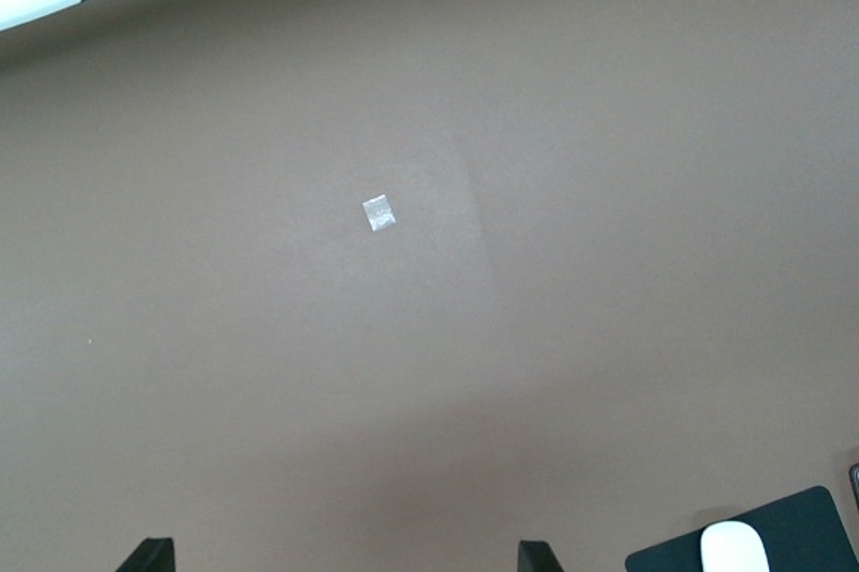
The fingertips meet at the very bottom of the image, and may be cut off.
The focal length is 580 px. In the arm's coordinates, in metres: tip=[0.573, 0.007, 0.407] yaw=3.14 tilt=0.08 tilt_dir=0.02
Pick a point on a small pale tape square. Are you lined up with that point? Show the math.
Small pale tape square: at (381, 216)
Spot straight below the gripper: (409, 358)
Gap right in the picture ≈ -0.024 m
Gap up in the picture ≈ 0.140 m
Picture right, in the arm's axes = (cos(yaw), sin(yaw)) = (cos(3.14), sin(3.14)) = (-1.000, 0.002)
Picture up, in the arm's axes = (-sin(yaw), cos(yaw)) = (-0.002, -1.000)
Move = gap right × picture right + gap up × picture up = -0.024 × (-1.000, 0.002) + 0.140 × (-0.002, -1.000) = (0.024, -0.140) m
Goal = tip + move = (0.573, 0.007) + (0.024, -0.140) = (0.597, -0.133) m
Distance to move = √(0.024² + (-0.140)²) = 0.142 m
Lined up (within 0.02 m)? 0.142 ≥ 0.02, so no
